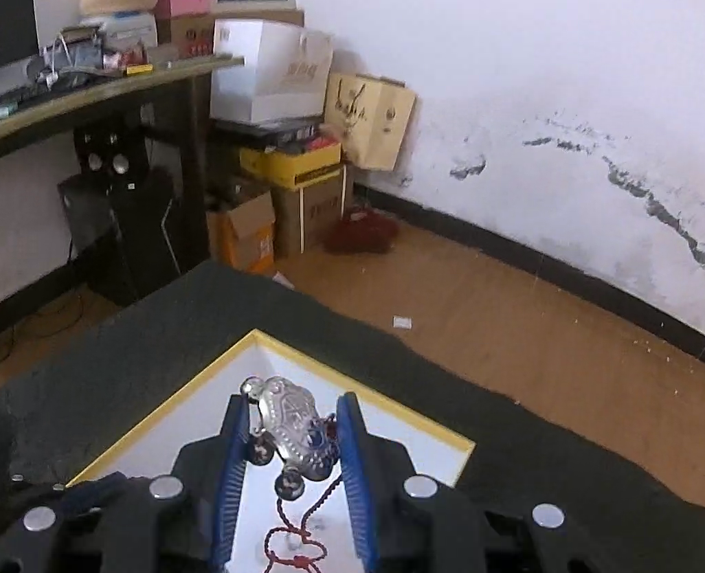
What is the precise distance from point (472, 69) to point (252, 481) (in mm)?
1469

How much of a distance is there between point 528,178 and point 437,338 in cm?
69.9

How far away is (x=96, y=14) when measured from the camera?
856 millimetres

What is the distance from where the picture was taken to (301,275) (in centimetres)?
147.0

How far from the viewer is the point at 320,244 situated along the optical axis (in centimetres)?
162.1

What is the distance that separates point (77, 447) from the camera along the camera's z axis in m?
0.391

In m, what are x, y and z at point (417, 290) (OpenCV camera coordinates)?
(0.225, 0.014, 1.451)

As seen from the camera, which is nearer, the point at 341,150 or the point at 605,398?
the point at 605,398

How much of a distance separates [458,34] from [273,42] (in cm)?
66.6

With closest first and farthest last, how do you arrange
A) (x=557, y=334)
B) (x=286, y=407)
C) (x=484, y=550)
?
(x=484, y=550) < (x=286, y=407) < (x=557, y=334)

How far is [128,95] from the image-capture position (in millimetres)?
725

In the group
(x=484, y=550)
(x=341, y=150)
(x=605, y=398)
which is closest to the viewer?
(x=484, y=550)

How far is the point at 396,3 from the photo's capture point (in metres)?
1.344

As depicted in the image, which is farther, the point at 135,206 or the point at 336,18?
the point at 336,18

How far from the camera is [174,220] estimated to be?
1161mm

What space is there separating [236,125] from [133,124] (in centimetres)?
36.4

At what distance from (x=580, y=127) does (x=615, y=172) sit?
0.193 metres

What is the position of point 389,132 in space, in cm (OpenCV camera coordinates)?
(15.4, -58.5, 153.4)

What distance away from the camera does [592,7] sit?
0.979 m

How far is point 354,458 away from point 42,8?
137.6 cm

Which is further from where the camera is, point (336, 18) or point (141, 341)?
point (336, 18)

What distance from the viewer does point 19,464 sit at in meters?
0.351

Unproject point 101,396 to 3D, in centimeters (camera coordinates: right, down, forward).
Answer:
(-31.8, 14.0, 45.7)
